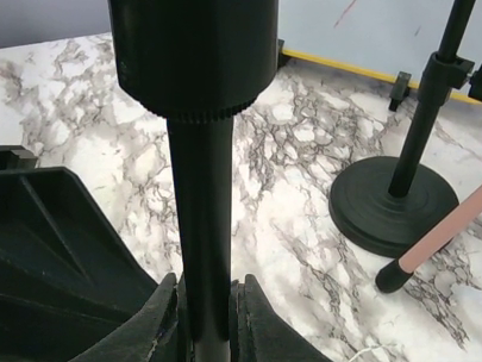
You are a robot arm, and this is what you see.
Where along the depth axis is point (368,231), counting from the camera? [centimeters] 37.9 cm
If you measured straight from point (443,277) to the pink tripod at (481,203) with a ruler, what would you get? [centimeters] 8.6 cm
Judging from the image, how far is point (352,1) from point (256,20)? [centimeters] 51.6 cm
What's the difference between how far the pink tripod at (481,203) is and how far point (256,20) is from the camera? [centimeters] 23.5 cm
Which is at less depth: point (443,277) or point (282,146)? Point (443,277)
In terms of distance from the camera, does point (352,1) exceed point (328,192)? Yes
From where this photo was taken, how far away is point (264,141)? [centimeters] 48.7 cm
